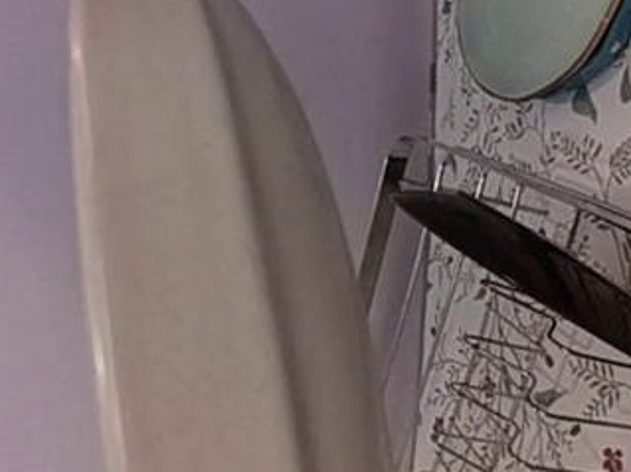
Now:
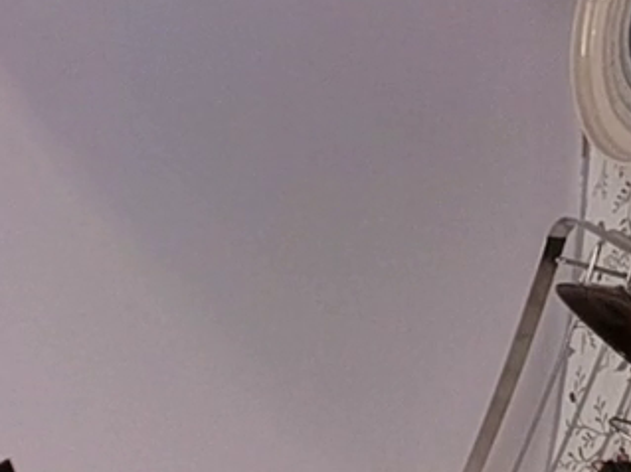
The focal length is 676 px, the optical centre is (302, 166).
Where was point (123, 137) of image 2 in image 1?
out of view
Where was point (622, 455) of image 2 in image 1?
[488, 383]
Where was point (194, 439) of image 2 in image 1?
[49, 398]
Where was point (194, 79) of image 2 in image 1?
[30, 28]
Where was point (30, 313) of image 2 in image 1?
out of view
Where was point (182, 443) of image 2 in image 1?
[37, 403]
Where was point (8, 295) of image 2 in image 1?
out of view
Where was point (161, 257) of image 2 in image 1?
[2, 211]
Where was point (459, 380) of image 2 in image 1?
hidden
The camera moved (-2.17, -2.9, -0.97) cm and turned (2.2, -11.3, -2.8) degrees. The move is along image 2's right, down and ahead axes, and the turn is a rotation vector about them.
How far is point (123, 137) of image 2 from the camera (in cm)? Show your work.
Match in image 1: out of view, so can't triangulate
Depth by eye ≈ 56.1 cm
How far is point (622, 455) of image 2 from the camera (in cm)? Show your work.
Match in image 1: (488, 383)
Lens distortion: too large to triangulate
Depth by eye ≈ 41.7 cm
